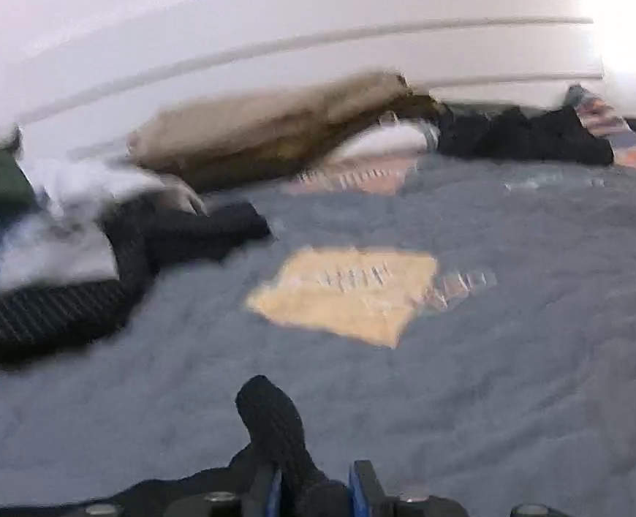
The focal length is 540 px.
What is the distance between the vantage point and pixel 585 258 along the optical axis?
1.790ft

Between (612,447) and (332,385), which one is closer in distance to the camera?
(612,447)

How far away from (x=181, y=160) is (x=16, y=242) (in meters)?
0.558

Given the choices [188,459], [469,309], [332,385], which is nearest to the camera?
[188,459]

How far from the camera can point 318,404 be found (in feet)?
1.325

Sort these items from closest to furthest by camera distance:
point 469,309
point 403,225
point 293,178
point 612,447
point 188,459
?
point 612,447 → point 188,459 → point 469,309 → point 403,225 → point 293,178

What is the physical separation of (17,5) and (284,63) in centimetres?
92.6

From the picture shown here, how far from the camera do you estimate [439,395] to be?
380 mm

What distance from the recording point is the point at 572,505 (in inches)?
9.92

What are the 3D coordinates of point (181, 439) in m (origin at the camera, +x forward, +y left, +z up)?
(0.387, 0.104, -0.135)

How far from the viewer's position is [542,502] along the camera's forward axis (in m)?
0.260

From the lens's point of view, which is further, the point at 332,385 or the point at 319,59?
the point at 319,59

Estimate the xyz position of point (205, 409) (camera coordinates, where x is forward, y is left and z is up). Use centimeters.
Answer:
(42.0, 9.1, -12.0)

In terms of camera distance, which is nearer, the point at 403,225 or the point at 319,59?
the point at 403,225

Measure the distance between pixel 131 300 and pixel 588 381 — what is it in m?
0.520

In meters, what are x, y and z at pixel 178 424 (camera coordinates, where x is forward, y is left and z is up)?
(0.405, 0.111, -0.129)

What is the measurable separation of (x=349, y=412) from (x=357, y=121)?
3.032 ft

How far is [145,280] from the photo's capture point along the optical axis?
69.3 cm

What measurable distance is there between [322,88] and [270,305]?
76.3cm

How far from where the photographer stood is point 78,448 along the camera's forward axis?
0.391 meters

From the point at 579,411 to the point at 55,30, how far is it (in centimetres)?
171.8

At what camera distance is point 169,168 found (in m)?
1.129

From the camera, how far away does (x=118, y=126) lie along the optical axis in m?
1.494
